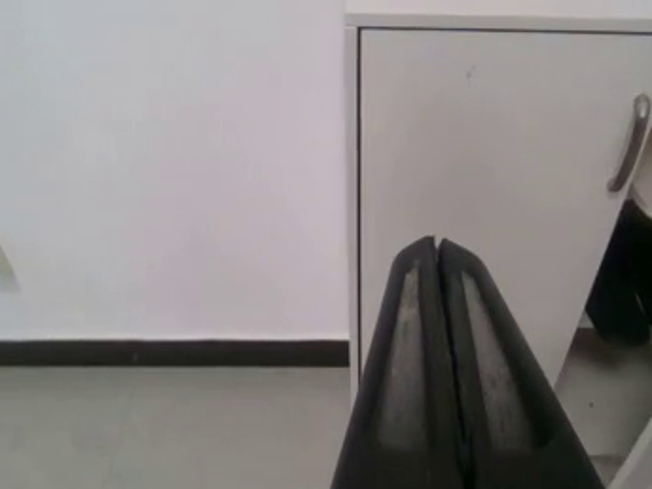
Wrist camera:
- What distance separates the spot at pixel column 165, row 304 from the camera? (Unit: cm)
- Approximately 104.4cm.
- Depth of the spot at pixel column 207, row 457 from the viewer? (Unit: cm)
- It's roughly 100.9cm from the lens.
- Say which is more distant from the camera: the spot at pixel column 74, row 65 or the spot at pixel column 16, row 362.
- The spot at pixel column 16, row 362 sits farther back.
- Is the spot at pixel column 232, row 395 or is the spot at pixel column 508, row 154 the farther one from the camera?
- The spot at pixel column 232, row 395.
